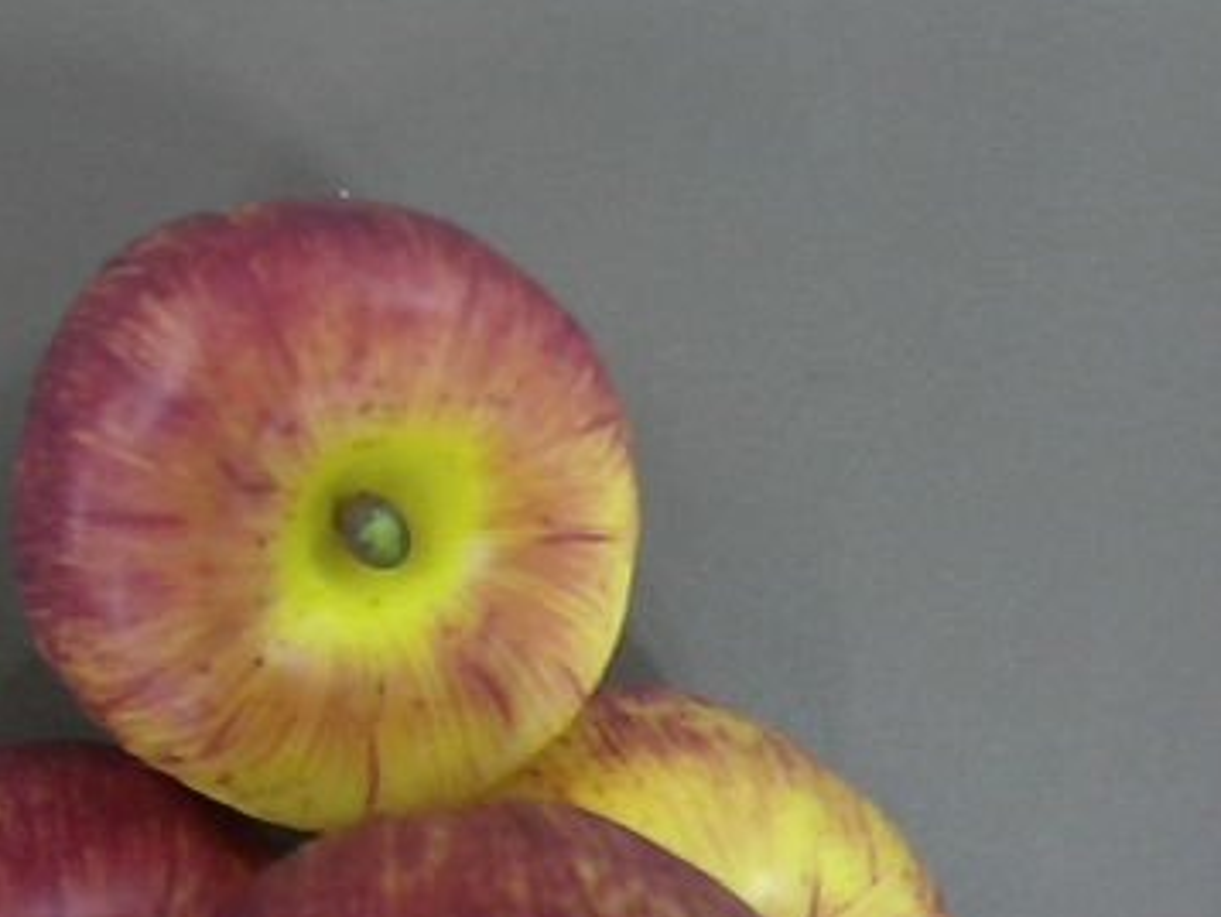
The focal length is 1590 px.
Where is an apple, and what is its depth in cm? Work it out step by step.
Position in the image: (330, 484)
Edges: (17, 576), (628, 440)
Span in the image = sqrt((628 - 17)^2 + (576 - 440)^2) = 626 px
Physical span ≈ 6.5 cm
Depth = focal length * physical span / span in the image = 1590 * 6.5 / 626 = 16.5 cm
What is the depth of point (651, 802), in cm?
17.7
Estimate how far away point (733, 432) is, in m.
0.23
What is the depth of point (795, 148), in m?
0.23
